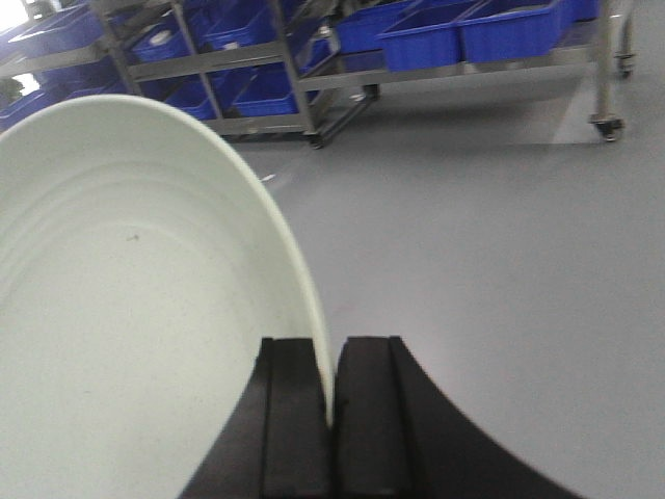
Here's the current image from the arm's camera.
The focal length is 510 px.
Measured point to point, the spot at pixel (501, 148) and the green plate at (125, 313) are 225 cm apart.
The camera depth at the green plate at (125, 313) is 19 cm.
Measured in 3D, the distance from the spot at pixel (507, 19) to the spot at pixel (586, 22) is 47 cm.
